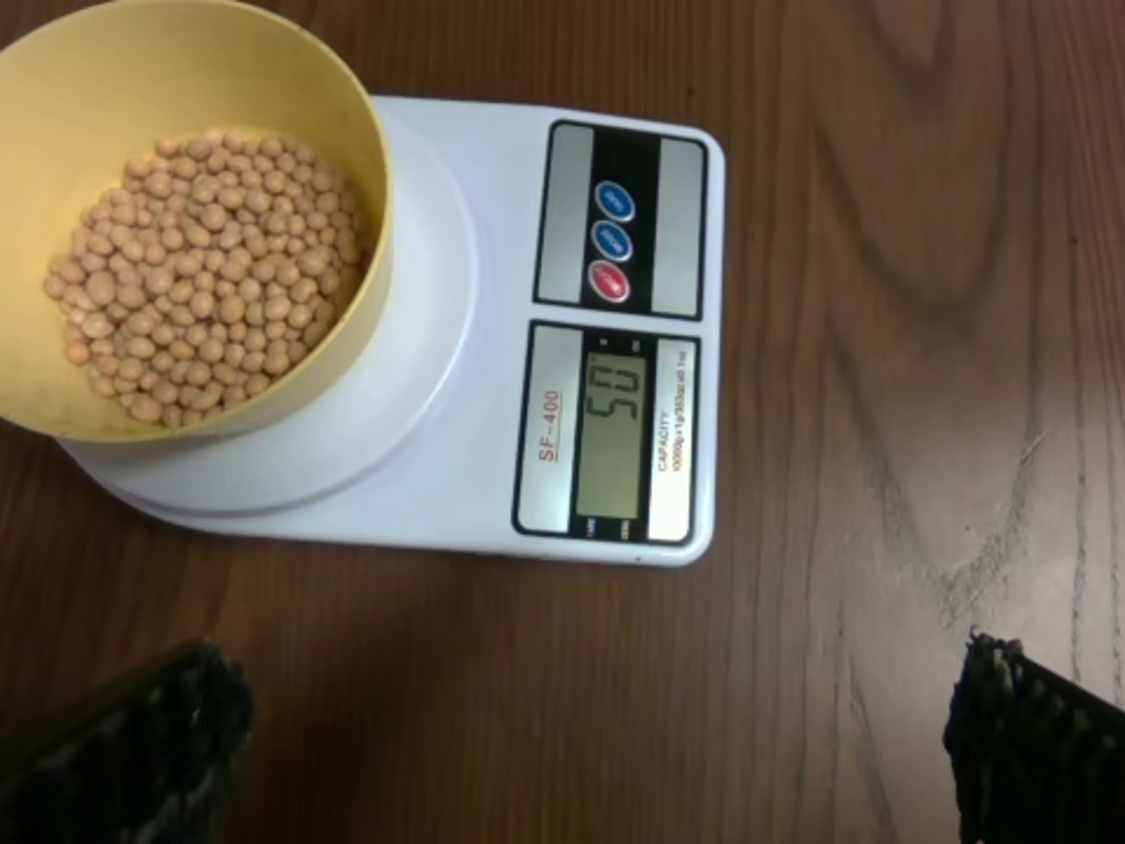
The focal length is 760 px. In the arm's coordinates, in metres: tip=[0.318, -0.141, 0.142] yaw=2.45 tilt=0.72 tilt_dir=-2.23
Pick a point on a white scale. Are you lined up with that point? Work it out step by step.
White scale: pixel (509, 434)
Spot straight below the gripper: (612, 652)
Error right in the image ≈ -0.032 m
Error up in the image ≈ 0.065 m
Image right, in the arm's axes = (cos(yaw), sin(yaw)) = (cos(2.45), sin(2.45)) = (-0.770, 0.638)
Image up, in the arm's axes = (-sin(yaw), cos(yaw)) = (-0.638, -0.770)
Move = error right * image right + error up * image up = -0.032 * (-0.770, 0.638) + 0.065 * (-0.638, -0.770) = (-0.017, -0.070) m
Goal = tip + move = (0.318, -0.141) + (-0.017, -0.070) = (0.301, -0.211) m
Distance to move = sqrt((-0.017)^2 + (-0.070)^2) = 0.072 m
Lined up (within 0.02 m)? 0.072 >= 0.02, so no
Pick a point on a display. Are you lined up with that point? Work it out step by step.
Display: pixel (612, 371)
Spot straight below the gripper: (612, 652)
Error right in the image ≈ 0.000 m
Error up in the image ≈ 0.087 m
Image right, in the arm's axes = (cos(yaw), sin(yaw)) = (cos(2.45), sin(2.45)) = (-0.770, 0.638)
Image up, in the arm's axes = (-sin(yaw), cos(yaw)) = (-0.638, -0.770)
Move = error right * image right + error up * image up = 0.000 * (-0.770, 0.638) + 0.087 * (-0.638, -0.770) = (-0.056, -0.067) m
Goal = tip + move = (0.318, -0.141) + (-0.056, -0.067) = (0.262, -0.208) m
Distance to move = sqrt((-0.056)^2 + (-0.067)^2) = 0.087 m
Lined up (within 0.02 m)? 0.087 >= 0.02, so no
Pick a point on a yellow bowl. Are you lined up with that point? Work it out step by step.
Yellow bowl: pixel (139, 71)
Spot straight below the gripper: (612, 652)
Error right in the image ≈ -0.132 m
Error up in the image ≈ 0.156 m
Image right, in the arm's axes = (cos(yaw), sin(yaw)) = (cos(2.45), sin(2.45)) = (-0.770, 0.638)
Image up, in the arm's axes = (-sin(yaw), cos(yaw)) = (-0.638, -0.770)
Move = error right * image right + error up * image up = -0.132 * (-0.770, 0.638) + 0.156 * (-0.638, -0.770) = (0.002, -0.204) m
Goal = tip + move = (0.318, -0.141) + (0.002, -0.204) = (0.320, -0.345) m
Distance to move = sqrt(0.002^2 + (-0.204)^2) = 0.204 m
Lined up (within 0.02 m)? 0.204 >= 0.02, so no
